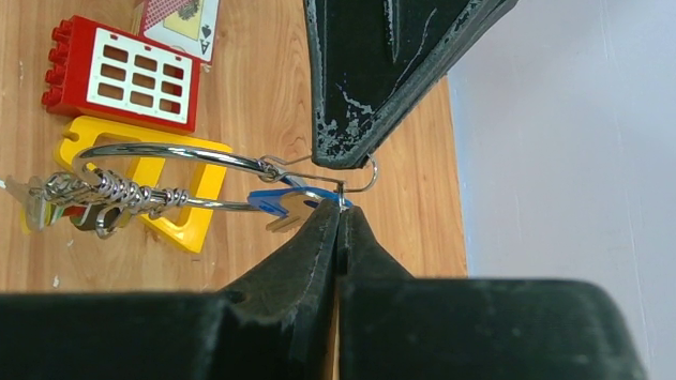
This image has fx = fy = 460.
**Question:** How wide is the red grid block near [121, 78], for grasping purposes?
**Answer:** 65 millimetres

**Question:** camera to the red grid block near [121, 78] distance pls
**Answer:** Estimated at 326 millimetres.

